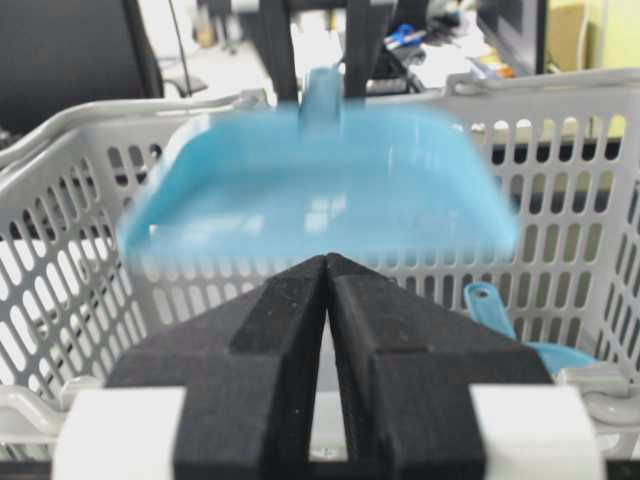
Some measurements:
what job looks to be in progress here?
Moving a blue dustpan into or out of a basket

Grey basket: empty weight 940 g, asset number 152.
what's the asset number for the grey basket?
152

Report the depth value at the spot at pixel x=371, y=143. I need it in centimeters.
29.8 centimetres

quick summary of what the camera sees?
A light blue dustpan is held over a grey plastic basket with slotted sides, with another blue item with a handle inside the basket and a cluttered workspace behind.

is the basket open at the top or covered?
The basket is open at the top.

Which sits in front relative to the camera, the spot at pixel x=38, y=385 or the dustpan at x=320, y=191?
the dustpan at x=320, y=191

